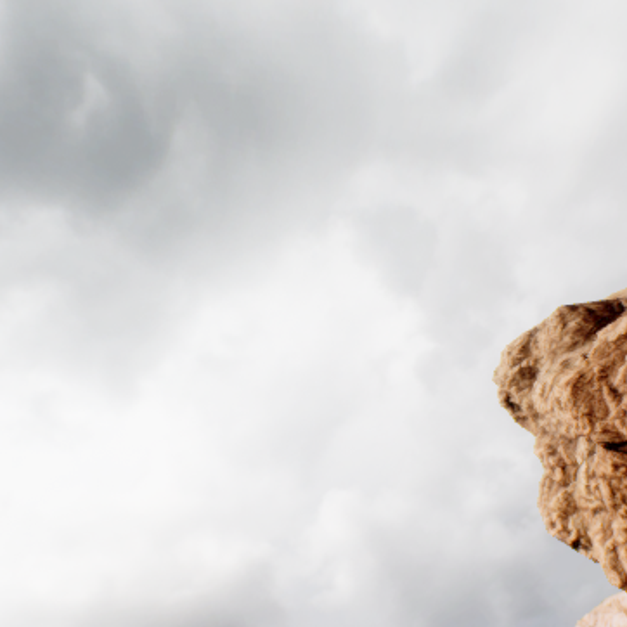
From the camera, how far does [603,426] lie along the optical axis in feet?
74.3

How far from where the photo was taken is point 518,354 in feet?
126

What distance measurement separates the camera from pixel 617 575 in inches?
920

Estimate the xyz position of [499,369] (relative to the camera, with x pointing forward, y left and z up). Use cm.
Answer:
(4448, -1626, -489)

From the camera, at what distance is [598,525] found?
24.5m

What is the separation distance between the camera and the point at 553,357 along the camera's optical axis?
117ft

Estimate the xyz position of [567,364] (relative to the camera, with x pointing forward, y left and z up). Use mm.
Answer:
(34292, -16806, -3450)

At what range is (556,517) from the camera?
91.5ft

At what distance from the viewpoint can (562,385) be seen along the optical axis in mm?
24640

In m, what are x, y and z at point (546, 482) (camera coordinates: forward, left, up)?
(29.76, -13.65, -9.54)

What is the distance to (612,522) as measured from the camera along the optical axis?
23085mm

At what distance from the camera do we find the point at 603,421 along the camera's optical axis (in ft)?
74.4
